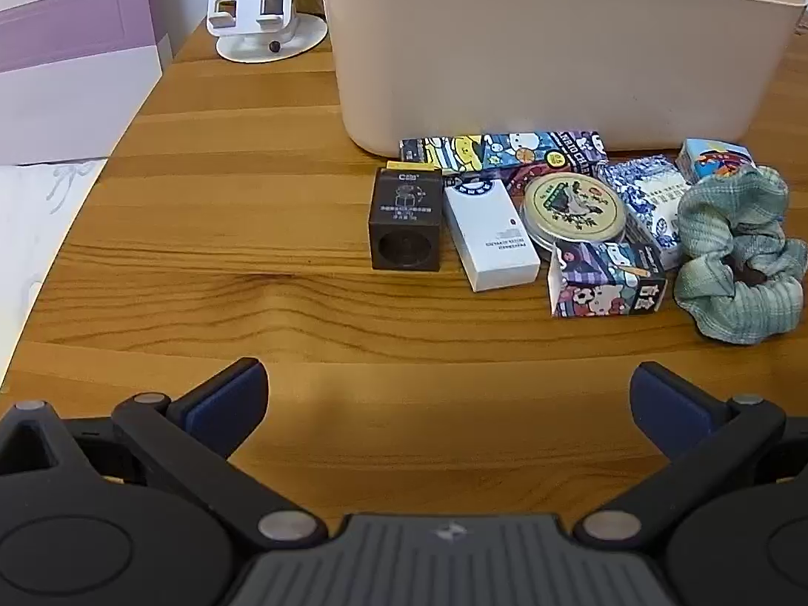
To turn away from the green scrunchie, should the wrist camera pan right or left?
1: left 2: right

1

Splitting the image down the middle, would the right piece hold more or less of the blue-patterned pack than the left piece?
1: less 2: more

2

